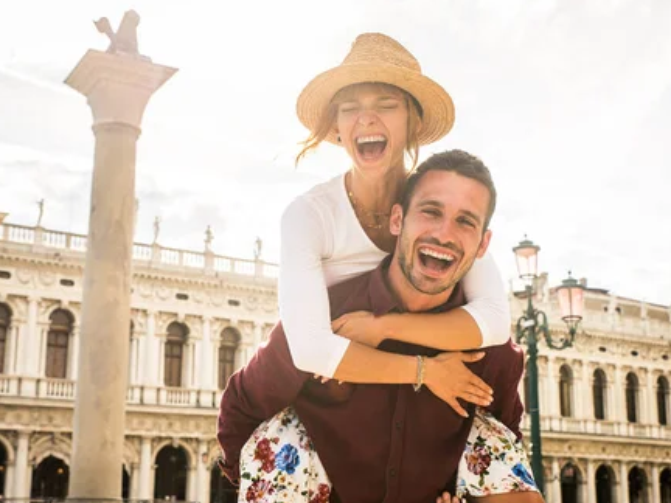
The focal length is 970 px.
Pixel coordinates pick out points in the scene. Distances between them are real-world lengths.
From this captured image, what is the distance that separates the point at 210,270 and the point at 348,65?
3018cm

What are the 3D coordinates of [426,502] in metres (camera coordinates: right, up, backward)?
(0.22, -0.60, -2.32)

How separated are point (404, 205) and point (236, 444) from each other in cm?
74

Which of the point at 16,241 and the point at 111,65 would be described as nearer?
the point at 111,65

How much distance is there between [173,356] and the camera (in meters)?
31.8

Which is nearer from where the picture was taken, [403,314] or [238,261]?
[403,314]

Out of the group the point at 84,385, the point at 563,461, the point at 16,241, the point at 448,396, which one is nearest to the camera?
the point at 448,396

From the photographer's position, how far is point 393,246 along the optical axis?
2.56 metres

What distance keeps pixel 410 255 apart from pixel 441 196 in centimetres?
16

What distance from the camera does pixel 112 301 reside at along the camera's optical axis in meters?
12.8

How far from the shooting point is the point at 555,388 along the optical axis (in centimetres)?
3887

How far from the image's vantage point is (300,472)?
230cm

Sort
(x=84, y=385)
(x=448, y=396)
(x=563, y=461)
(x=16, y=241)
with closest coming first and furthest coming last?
(x=448, y=396)
(x=84, y=385)
(x=16, y=241)
(x=563, y=461)

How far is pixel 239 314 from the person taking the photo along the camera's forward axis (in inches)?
1285

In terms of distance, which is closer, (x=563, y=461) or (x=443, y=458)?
(x=443, y=458)

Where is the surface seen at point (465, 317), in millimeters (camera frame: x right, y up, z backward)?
(317, -161, -2369)

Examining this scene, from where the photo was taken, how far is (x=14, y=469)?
90.8ft

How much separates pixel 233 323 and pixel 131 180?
19603mm

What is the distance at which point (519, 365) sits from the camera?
2477 millimetres

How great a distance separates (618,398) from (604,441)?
2.21 metres

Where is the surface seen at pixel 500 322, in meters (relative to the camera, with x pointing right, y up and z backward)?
(0.41, -0.18, -2.42)

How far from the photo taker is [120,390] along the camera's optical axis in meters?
12.7

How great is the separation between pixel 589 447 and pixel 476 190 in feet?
127
